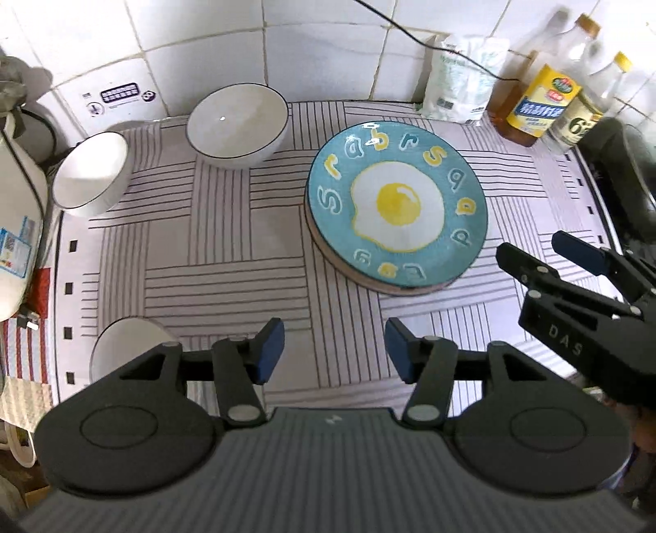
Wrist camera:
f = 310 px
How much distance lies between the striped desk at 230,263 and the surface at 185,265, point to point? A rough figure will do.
~5 cm

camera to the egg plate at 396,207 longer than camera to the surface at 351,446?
yes

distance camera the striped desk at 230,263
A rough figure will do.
About 31 cm from the camera.

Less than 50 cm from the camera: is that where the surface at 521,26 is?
yes

